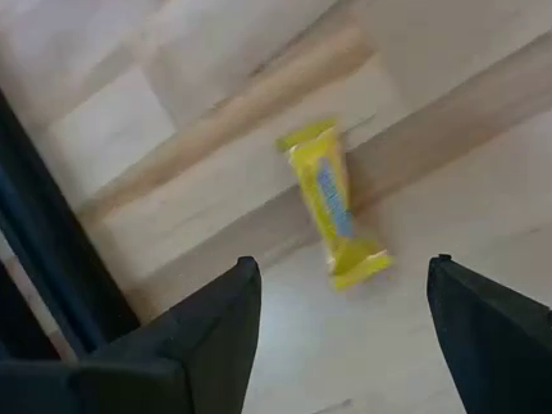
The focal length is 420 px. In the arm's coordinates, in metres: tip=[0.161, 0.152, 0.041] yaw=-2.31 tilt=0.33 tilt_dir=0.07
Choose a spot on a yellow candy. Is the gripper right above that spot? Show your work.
Yellow candy: pixel (332, 204)
Spot straight below the gripper: (366, 239)
Gap right in the image ≈ -0.012 m
Gap up in the image ≈ 0.013 m
Image right, in the arm's axes = (cos(yaw), sin(yaw)) = (cos(-2.31), sin(-2.31)) = (-0.674, -0.739)
Image up, in the arm's axes = (-sin(yaw), cos(yaw)) = (0.739, -0.674)
Move = gap right × image right + gap up × image up = -0.012 × (-0.674, -0.739) + 0.013 × (0.739, -0.674) = (0.018, 0.000) m
Goal = tip + move = (0.161, 0.152) + (0.018, 0.000) = (0.179, 0.152) m
Length of the move = √(0.018² + 0.000²) = 0.018 m
Lined up (within 0.02 m)? 0.018 < 0.02, so yes
